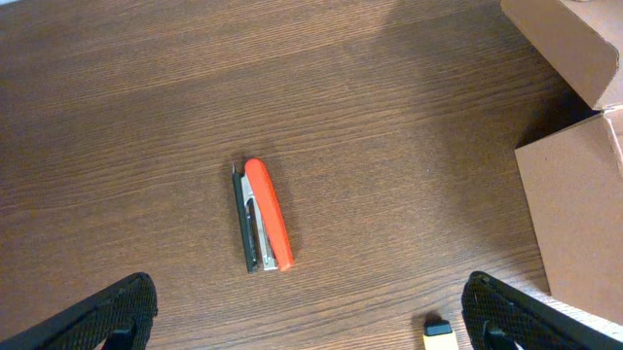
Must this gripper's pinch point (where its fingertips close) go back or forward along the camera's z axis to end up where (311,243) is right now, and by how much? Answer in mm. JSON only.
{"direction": "forward", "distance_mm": 202}

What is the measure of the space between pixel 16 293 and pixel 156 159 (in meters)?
0.194

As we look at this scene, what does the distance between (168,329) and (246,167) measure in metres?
0.171

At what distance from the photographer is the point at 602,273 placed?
0.210 metres

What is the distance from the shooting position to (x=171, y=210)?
31.4 centimetres

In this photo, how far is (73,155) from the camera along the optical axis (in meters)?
0.333

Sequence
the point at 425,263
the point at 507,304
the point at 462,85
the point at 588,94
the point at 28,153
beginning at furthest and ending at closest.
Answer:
the point at 28,153 → the point at 462,85 → the point at 425,263 → the point at 588,94 → the point at 507,304

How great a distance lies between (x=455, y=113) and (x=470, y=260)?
13.7 cm

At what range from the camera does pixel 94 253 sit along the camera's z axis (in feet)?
1.034

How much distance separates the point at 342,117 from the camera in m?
0.312

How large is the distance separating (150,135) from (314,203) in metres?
0.187

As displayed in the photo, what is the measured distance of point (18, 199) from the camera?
33.1 centimetres

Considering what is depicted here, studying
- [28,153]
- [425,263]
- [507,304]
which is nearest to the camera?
[507,304]

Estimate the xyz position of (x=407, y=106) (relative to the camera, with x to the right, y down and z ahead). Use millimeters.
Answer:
(93, -68, 307)

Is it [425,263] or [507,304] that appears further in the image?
[425,263]

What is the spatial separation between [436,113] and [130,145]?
31.2cm

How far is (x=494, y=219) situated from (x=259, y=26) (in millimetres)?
302

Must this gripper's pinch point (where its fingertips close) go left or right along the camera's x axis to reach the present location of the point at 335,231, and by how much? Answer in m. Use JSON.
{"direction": "right", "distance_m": 0.023}

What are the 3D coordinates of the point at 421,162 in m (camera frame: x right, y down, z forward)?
(0.104, -0.013, 0.298)

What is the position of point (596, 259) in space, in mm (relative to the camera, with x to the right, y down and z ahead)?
(194, 57, 213)

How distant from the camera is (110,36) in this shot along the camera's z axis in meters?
0.350

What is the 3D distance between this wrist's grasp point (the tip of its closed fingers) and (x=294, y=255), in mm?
206

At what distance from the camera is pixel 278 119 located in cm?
31.8

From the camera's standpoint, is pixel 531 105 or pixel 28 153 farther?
pixel 28 153

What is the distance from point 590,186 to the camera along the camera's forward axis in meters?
0.208

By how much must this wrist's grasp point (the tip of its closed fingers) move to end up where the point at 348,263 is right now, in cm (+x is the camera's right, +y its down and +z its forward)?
(3.5, 4.7, 19.6)
